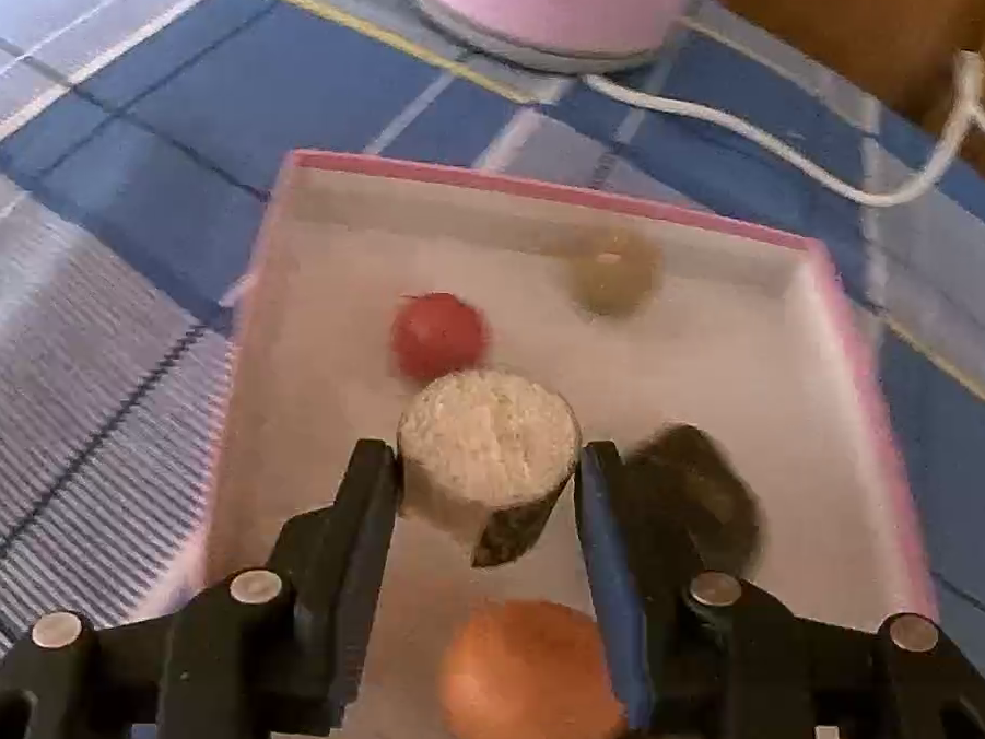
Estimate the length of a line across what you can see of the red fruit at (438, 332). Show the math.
Physical size ≈ 2.7 cm
Edge pixels: (390, 350), (484, 317)
Size in pixels = √((484 - 390)² + (350 - 317)²) = 100 px
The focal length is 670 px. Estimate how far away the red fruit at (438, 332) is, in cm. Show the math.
Distance = focal length · physical size / size in pixels = 670 · 2.7 / 100 = 18.1 cm
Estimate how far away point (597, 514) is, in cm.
9.7
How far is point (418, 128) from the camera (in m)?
0.259
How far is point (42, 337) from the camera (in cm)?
16.8
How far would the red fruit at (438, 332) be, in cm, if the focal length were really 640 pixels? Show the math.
Distance = focal length · physical size / size in pixels = 640 · 2.7 / 100 = 17.3 cm
